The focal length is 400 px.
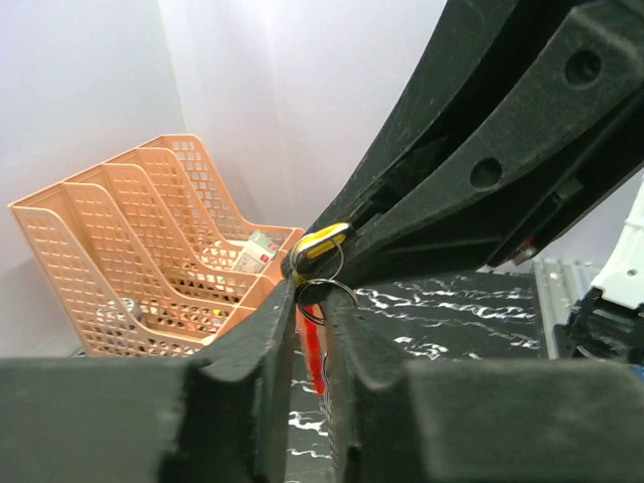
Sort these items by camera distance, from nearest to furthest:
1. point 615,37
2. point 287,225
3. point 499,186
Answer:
point 615,37 < point 499,186 < point 287,225

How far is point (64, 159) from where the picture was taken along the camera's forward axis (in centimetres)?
63.4

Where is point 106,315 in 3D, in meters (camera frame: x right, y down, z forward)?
(-0.303, 0.103, 0.569)

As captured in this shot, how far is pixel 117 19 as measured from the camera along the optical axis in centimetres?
68.5

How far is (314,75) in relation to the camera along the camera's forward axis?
71.9 centimetres

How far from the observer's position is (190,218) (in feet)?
2.469

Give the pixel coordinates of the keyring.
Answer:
(322, 294)

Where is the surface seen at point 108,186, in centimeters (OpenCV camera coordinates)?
(-34.1, -9.5, 64.7)

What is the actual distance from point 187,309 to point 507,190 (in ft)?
1.914

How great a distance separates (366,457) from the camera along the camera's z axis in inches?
2.11

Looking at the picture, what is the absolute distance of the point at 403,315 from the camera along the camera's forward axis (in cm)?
66.4

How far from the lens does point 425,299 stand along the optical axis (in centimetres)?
69.3

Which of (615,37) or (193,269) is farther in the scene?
(193,269)

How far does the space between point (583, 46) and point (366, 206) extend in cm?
7.0

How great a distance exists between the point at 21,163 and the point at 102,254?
6.76 inches

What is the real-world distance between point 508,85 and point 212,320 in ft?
1.934

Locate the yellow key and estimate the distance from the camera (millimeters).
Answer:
[324,239], 135 millimeters

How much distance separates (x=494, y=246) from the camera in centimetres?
14.2

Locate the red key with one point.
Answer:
(314, 347)

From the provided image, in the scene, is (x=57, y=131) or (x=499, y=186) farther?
(x=57, y=131)
